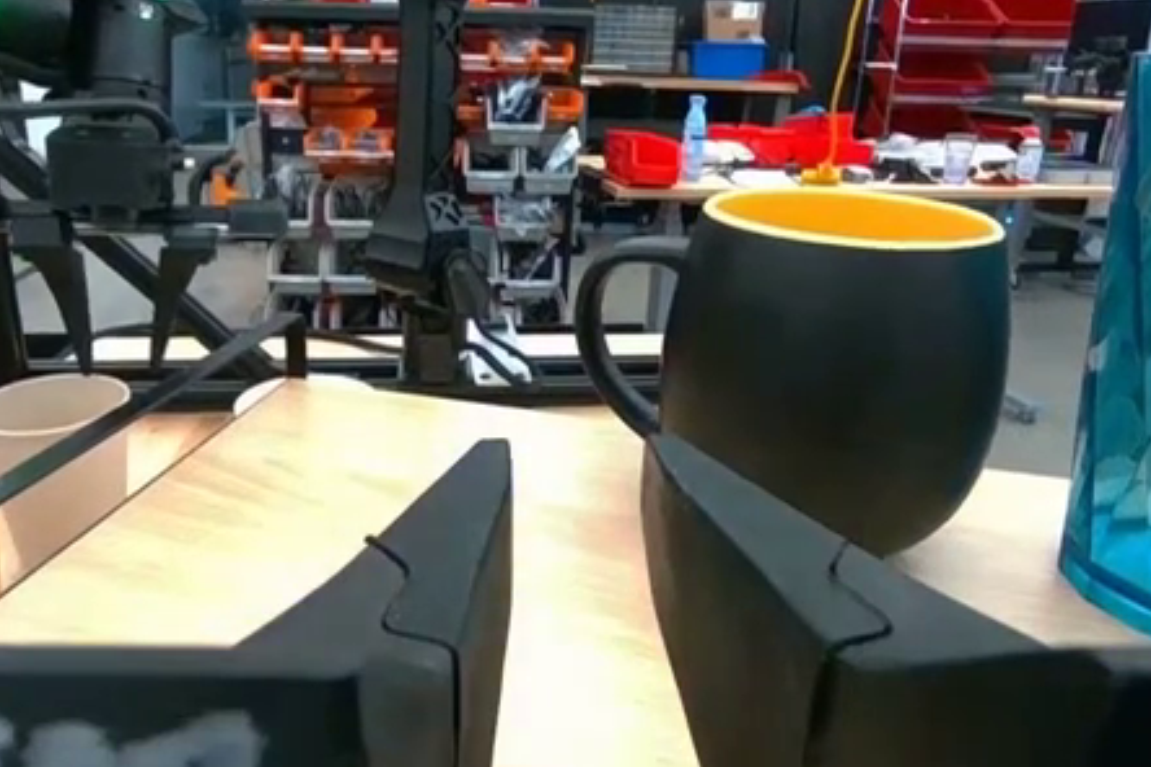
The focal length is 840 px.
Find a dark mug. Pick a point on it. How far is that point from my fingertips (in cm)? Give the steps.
Where the fingertips would meet: at (576, 468), depth ~ 10.9 cm
Dark mug: at (838, 314), depth ~ 22.1 cm
Forward = object depth - fingertip depth = 22.1 - 10.9 = 11.2 cm
Right of the fingertips ~ 8.0 cm
Down from the fingertips ~ -2.1 cm
Total distance = sqrt(forward**2 + right**2 + down**2) = sqrt(11.2**2 + 8.0**2 + (-2.1)**2) = 13.9 cm
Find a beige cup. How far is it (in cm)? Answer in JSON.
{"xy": [32, 413], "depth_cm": 46.0}
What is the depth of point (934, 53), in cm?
428.9
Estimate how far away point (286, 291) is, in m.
2.294
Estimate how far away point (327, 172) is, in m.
2.254
